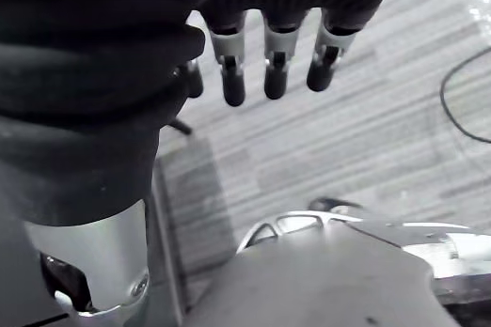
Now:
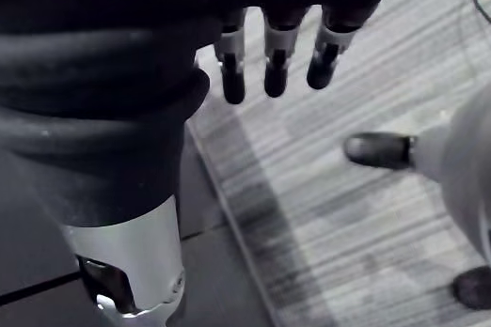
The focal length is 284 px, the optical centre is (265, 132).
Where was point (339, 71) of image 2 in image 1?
[314, 134]
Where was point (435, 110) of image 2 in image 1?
[397, 189]
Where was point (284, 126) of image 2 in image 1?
[256, 178]
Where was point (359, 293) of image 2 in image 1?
out of view
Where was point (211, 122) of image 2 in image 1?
[188, 162]
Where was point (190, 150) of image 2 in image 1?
hidden
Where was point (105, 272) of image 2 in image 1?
on the gripper
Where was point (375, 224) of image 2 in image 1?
hidden
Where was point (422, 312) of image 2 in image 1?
out of view
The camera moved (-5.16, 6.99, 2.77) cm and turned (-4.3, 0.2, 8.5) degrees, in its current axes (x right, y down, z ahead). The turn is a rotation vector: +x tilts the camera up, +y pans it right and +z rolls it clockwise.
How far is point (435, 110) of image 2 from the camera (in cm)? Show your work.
In image 1: (397, 189)
Lens distortion: small
Without the rotation = (397, 189) rotated by (4.3, -0.2, -8.5) degrees = (400, 147)
Shift in y = 147 - 110 = 37 px
Pixels from centre = 147 - 132 = 15 px
Depth = (focal length * move down - pixels from centre * move ahead) / shift = (284 * 6.99 - 15 * 2.77) / 37 = (1985.16 - 41.55) / 37 = 1943.61 / 37 = 52.5 cm
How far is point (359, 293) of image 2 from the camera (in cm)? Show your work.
In image 1: out of view, so can't triangulate
Depth ~ 53.2 cm
